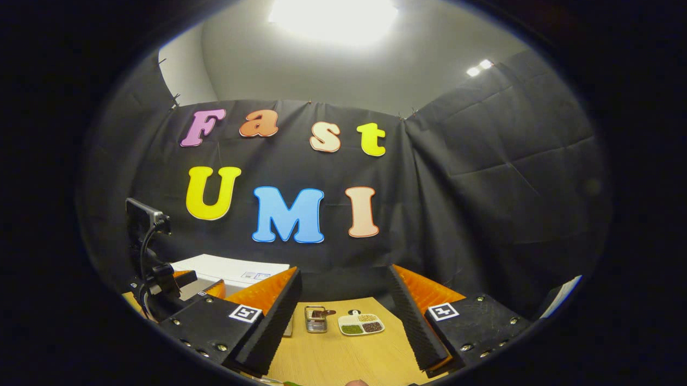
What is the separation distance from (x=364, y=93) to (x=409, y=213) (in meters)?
1.781

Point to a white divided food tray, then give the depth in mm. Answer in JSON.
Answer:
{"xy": [361, 324], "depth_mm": 454}

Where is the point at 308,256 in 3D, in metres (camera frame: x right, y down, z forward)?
(-0.167, 0.339, 0.756)

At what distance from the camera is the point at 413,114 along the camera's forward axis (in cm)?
108.4

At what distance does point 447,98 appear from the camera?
776 millimetres

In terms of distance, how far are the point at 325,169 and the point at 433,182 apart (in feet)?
1.983

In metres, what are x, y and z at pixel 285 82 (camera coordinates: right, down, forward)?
(-0.735, -1.595, 1.719)

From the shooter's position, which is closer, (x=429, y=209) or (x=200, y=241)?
(x=200, y=241)

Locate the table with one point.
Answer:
(343,356)

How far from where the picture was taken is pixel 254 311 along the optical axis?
0.207 feet

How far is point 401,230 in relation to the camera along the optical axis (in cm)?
89.0

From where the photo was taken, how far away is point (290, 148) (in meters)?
0.886

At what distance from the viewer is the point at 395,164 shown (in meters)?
1.020

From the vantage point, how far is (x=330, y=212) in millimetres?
850

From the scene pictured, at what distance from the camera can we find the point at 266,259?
2.284 ft

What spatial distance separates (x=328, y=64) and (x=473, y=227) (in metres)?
2.281

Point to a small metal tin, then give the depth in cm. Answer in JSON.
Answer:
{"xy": [316, 318], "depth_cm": 41.5}

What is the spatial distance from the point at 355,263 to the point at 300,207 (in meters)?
0.417

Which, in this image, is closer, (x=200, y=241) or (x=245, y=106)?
(x=200, y=241)

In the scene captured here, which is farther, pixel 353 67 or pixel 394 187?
pixel 353 67
